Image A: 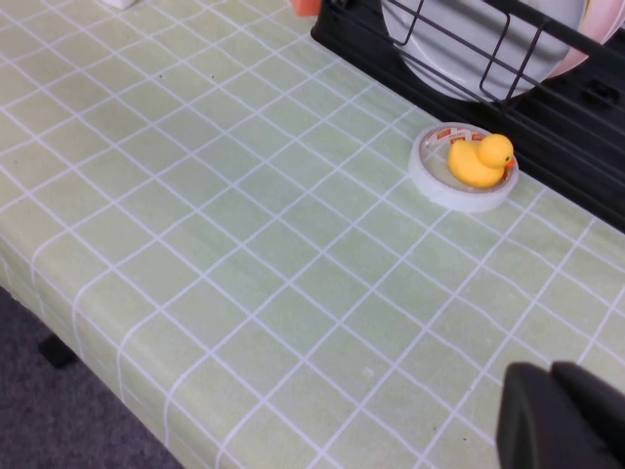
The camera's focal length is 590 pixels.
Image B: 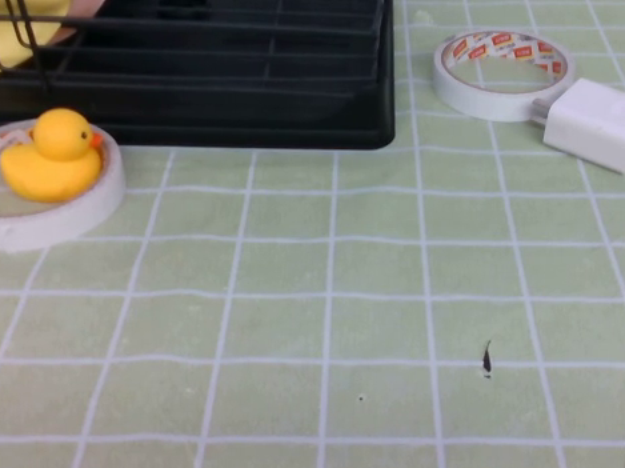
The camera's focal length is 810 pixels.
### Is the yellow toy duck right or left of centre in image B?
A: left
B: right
A

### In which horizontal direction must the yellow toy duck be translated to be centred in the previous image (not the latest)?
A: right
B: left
B

